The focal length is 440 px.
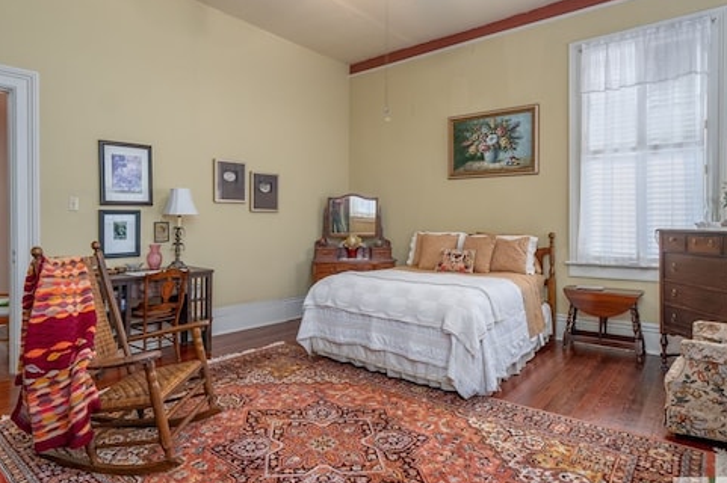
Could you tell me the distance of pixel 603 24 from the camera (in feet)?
13.8

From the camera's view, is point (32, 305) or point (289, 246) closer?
point (32, 305)

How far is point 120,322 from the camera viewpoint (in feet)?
8.03

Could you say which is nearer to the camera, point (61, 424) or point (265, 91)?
point (61, 424)

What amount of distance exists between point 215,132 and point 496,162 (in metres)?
3.04

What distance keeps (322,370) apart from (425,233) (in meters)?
2.22

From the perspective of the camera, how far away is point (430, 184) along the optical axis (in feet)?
17.9

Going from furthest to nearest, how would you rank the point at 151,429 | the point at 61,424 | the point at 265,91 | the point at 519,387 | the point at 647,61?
1. the point at 265,91
2. the point at 647,61
3. the point at 519,387
4. the point at 151,429
5. the point at 61,424

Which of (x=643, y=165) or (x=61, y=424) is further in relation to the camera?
(x=643, y=165)

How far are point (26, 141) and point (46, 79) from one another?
521 mm

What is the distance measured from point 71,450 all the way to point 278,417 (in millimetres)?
1060

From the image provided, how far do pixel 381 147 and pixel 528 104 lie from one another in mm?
1908

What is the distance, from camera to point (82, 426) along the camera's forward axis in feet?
6.54

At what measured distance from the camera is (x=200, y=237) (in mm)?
4435

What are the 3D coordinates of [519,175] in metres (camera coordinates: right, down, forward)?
(1.65, -0.71, 4.77)

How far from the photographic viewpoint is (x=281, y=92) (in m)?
5.18

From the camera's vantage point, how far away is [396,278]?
3.80 meters

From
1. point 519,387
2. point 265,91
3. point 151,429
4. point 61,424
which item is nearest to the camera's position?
point 61,424

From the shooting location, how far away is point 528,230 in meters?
4.74

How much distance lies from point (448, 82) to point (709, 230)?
300cm

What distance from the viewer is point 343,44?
5342 mm

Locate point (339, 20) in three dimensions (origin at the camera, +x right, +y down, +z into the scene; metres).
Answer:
(-0.27, -2.39, 4.67)

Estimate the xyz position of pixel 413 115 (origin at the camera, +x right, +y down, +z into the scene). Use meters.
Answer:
(0.62, -1.59, 5.53)
